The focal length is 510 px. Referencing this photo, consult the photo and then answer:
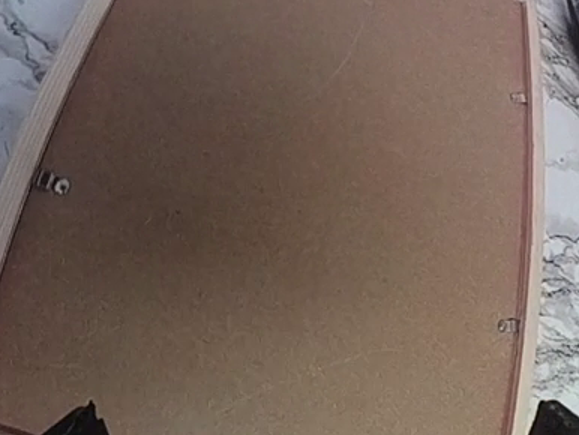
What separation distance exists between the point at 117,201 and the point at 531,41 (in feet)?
1.174

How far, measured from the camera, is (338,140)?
11.37 inches

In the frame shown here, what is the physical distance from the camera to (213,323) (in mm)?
240

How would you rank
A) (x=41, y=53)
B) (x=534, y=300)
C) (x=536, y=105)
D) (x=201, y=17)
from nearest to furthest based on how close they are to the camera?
(x=41, y=53) < (x=201, y=17) < (x=534, y=300) < (x=536, y=105)

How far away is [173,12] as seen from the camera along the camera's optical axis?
0.870 feet

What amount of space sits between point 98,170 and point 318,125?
126mm

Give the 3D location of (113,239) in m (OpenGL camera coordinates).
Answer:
(-0.083, -0.011, -0.230)

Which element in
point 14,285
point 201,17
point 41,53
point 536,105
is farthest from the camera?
point 536,105

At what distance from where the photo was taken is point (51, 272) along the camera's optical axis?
21.6 centimetres

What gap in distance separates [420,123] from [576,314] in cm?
20.7

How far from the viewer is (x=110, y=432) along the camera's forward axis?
0.687 feet

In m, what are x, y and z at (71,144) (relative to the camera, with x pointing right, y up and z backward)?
(-0.107, 0.034, -0.231)

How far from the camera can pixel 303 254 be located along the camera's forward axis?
0.266 m

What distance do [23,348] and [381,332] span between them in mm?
185

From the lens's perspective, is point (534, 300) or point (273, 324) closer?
point (273, 324)

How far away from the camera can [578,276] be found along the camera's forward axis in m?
0.367

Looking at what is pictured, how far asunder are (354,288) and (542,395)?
0.184m

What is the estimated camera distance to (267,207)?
0.263m

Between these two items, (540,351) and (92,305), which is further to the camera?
(540,351)

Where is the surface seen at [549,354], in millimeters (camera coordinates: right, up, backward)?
(193, -106, -337)

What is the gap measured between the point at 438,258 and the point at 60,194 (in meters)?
0.216

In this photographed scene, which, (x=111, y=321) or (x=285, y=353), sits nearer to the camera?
(x=111, y=321)

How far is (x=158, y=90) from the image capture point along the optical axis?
254 millimetres
